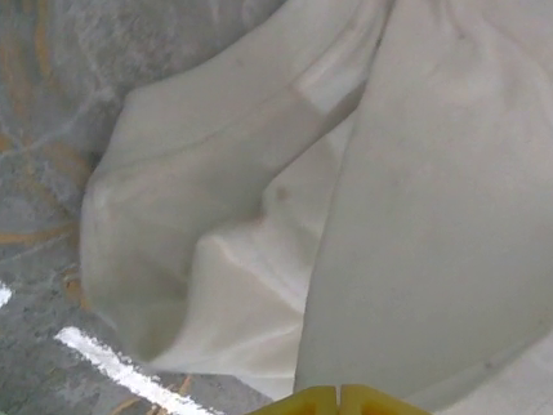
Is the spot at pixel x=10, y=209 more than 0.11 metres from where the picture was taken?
yes
